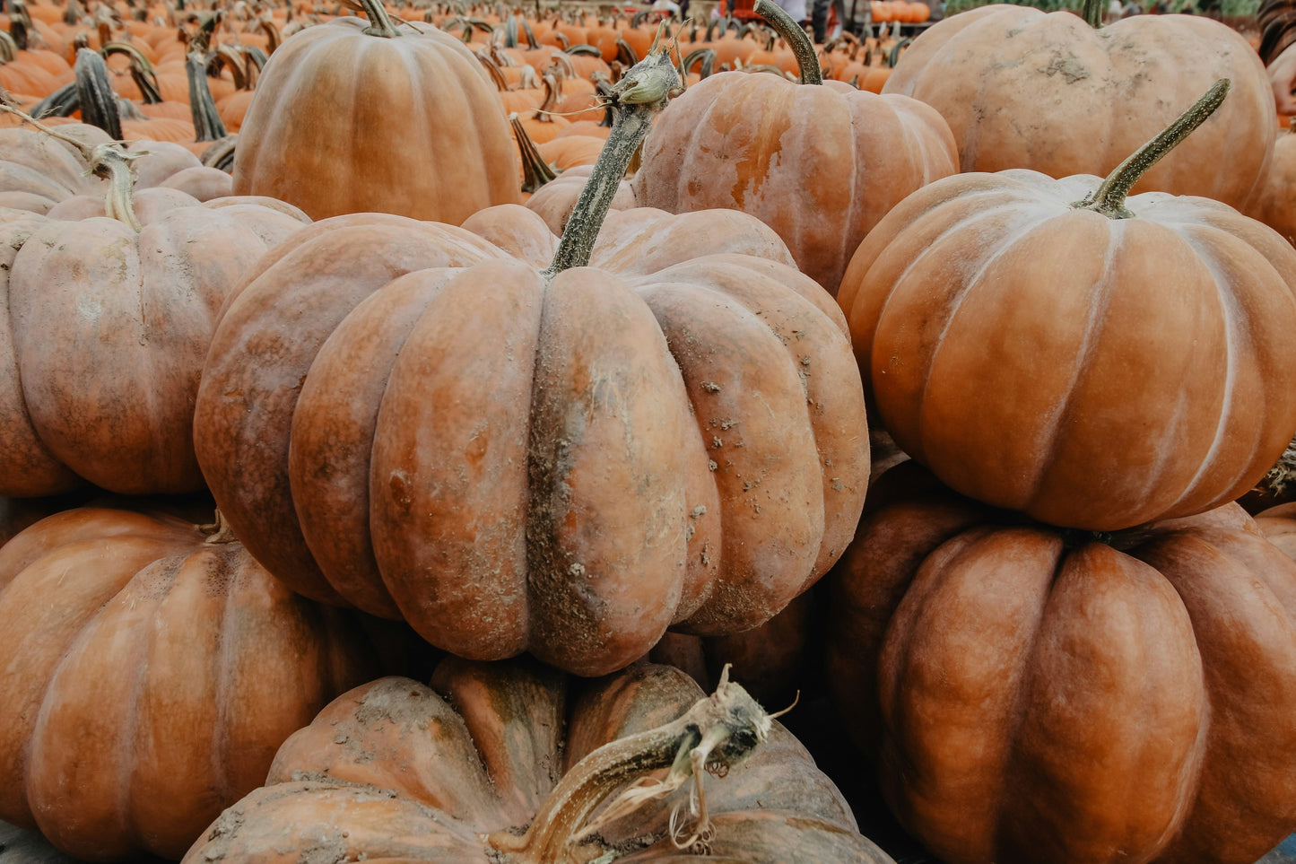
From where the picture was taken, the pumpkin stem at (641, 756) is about 0.46 m away.
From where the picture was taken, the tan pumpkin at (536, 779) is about 0.58 m away.
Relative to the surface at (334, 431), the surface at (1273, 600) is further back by 0.09 m.
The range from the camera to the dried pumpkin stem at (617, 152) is 0.59 m.
